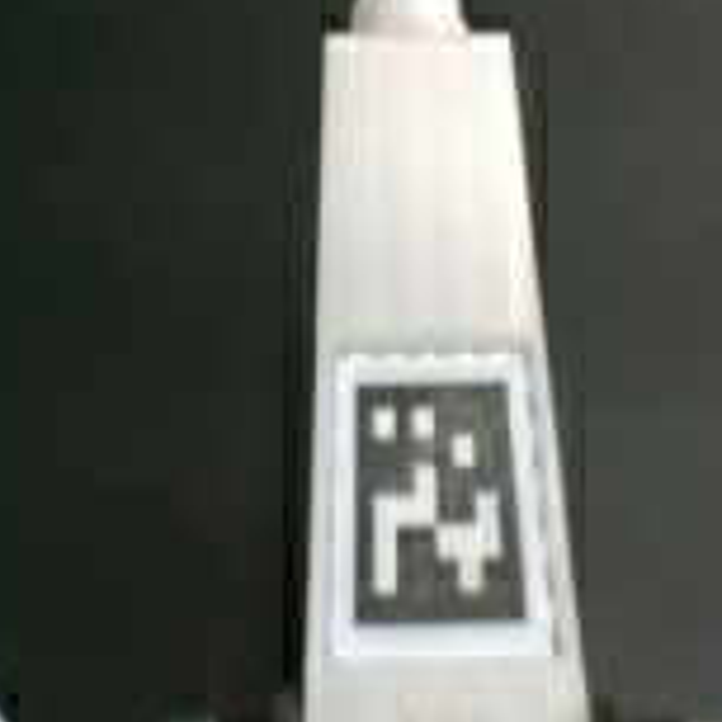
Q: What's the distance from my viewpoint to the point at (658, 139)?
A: Around 15.8 centimeters
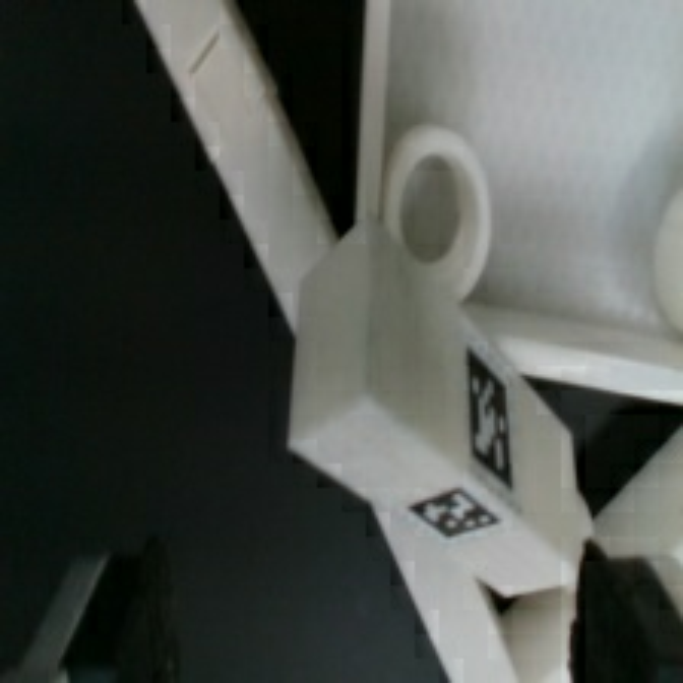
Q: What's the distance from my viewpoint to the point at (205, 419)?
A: Around 18.6 centimeters
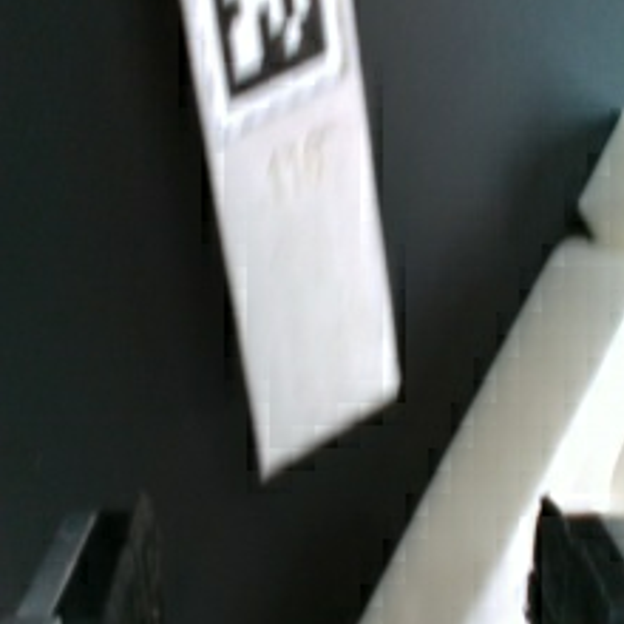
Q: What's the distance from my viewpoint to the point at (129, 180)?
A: Around 11.1 centimeters
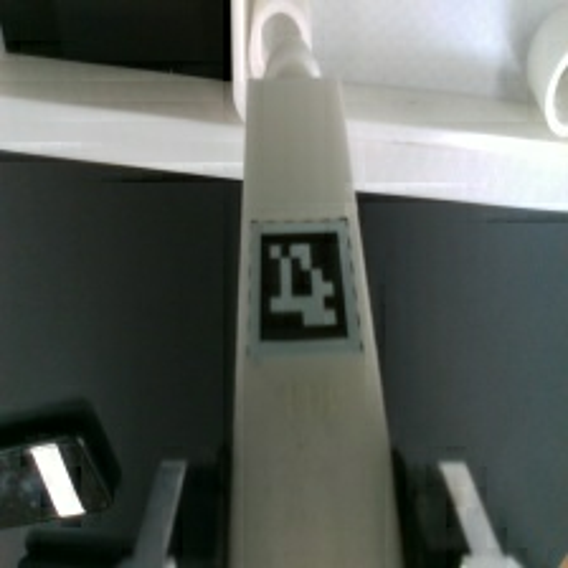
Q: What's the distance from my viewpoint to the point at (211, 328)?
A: Around 32.8 centimeters
